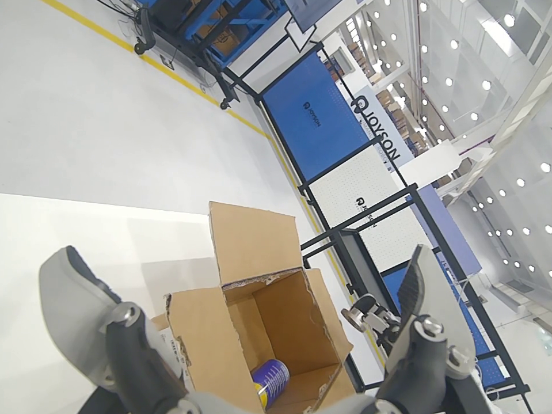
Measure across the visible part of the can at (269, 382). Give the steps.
Physical size ≈ 6.6 cm
Edges: (255, 370), (281, 392)
Apparent size = √((281 - 255)² + (392 - 370)²) = 34 px
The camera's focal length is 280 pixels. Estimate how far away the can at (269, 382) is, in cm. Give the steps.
Distance = focal length × physical size / apparent size = 280 × 6.6 / 34 = 54.4 cm
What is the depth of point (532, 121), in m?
4.02
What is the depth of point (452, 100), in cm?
499.9
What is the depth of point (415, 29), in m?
4.45
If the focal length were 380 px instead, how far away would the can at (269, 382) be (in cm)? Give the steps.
Distance = focal length × physical size / apparent size = 380 × 6.6 / 34 = 73.8 cm
